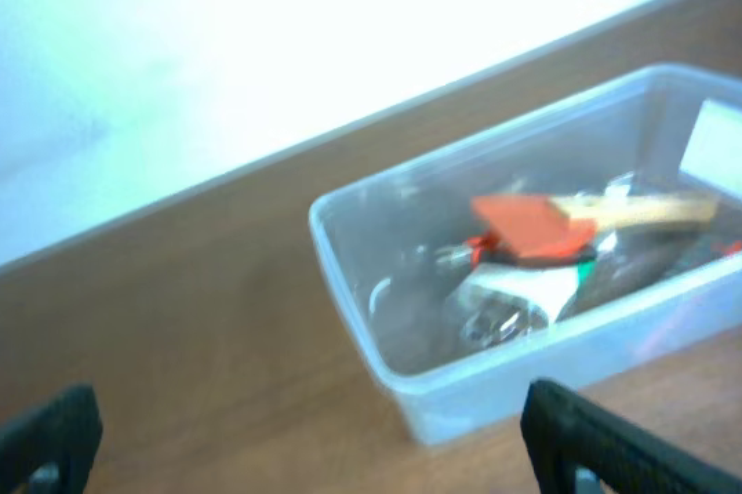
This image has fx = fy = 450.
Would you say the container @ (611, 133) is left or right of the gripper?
From what I can see, right.

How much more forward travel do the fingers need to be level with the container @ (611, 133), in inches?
Something like 12.6in.

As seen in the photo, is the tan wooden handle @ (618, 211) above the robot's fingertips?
Yes.

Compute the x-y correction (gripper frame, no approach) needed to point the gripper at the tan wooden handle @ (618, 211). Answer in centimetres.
It's 23.2cm to the right and 5.3cm down.

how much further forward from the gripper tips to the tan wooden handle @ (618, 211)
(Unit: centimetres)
Approx. 24.7cm.

